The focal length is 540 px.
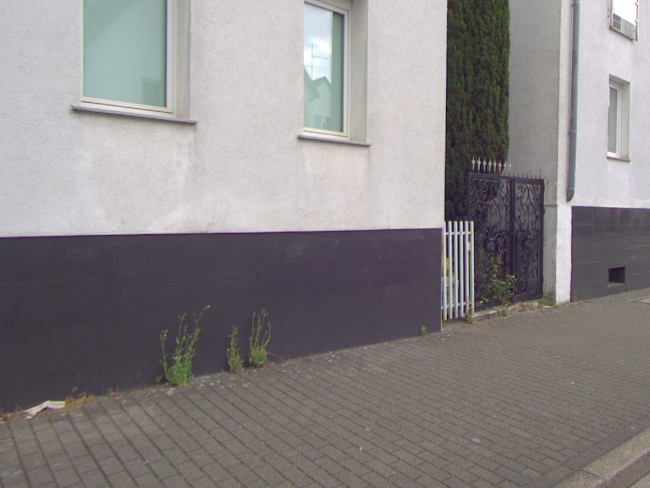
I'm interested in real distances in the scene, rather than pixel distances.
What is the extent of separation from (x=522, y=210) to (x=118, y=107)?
6.22 m

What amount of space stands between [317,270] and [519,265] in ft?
12.7

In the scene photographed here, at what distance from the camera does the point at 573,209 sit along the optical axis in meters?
8.02

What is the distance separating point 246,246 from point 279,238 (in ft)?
1.08

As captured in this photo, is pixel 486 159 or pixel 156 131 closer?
pixel 156 131

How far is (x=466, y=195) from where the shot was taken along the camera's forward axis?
7.15 m

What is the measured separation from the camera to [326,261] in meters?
5.12

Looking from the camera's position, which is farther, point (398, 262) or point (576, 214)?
point (576, 214)

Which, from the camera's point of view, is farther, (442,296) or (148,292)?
(442,296)

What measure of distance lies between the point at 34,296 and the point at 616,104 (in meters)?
9.63

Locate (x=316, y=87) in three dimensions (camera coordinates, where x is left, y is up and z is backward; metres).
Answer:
(0.08, 1.50, -5.33)

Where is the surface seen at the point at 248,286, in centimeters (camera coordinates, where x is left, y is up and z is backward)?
(63, -35, -465)

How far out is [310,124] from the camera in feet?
17.3

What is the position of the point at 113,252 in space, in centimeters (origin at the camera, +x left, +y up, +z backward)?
(150, -6, -399)

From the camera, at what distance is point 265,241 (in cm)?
471

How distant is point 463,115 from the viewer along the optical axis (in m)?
7.19

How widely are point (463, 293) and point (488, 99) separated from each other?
2.67 metres

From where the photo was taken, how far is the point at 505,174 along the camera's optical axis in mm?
7299

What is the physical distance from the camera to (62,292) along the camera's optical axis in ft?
12.6

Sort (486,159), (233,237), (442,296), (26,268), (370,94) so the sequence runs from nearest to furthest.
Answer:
(26,268)
(233,237)
(370,94)
(442,296)
(486,159)

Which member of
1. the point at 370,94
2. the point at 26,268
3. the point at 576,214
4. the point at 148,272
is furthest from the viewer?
the point at 576,214

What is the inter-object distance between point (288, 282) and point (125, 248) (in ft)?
4.68

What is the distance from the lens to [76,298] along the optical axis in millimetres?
3855
